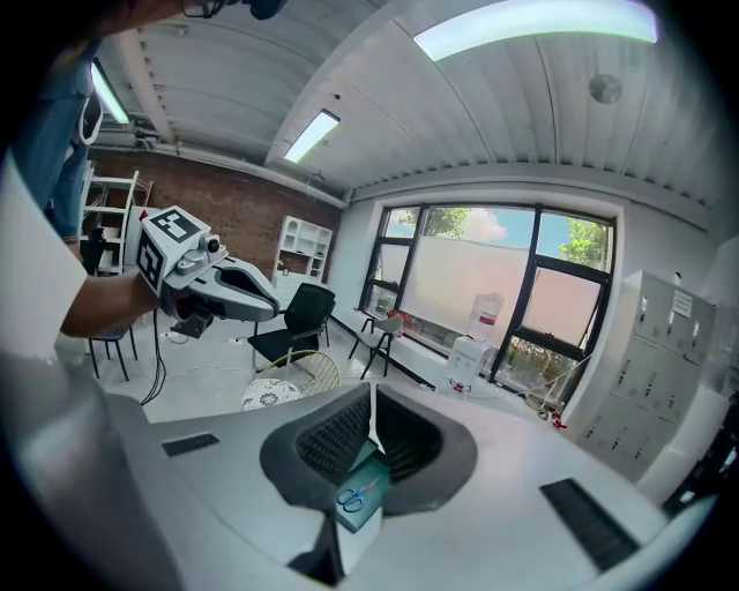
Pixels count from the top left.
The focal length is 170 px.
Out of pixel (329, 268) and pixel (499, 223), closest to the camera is pixel (499, 223).
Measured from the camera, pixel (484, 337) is 1.6 metres away.
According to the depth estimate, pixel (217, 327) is 2.3 metres from the camera.
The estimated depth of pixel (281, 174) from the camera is 2.9 metres.
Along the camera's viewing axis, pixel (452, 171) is 2.1 metres out.
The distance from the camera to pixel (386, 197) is 3.2 metres.
